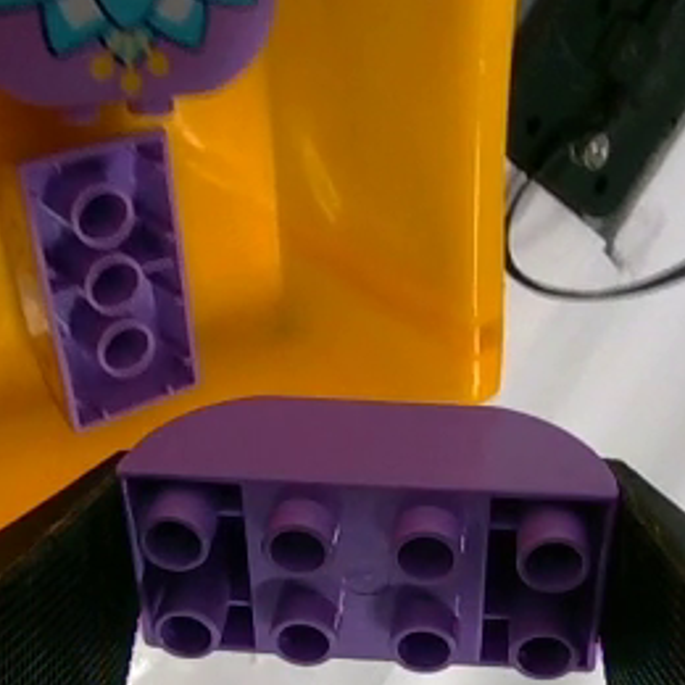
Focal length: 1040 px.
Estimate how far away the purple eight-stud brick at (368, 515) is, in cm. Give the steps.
Physical size ≈ 3.3 cm
Edges: (361, 660), (375, 403)
Size in pixels = sqrt((375 - 361)^2 + (660 - 403)^2) = 257 px
Depth = focal length * physical size / size in pixels = 1040 * 3.3 / 257 = 13.4 cm
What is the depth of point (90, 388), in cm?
23.0
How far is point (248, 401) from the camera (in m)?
0.141
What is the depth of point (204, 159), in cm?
24.1
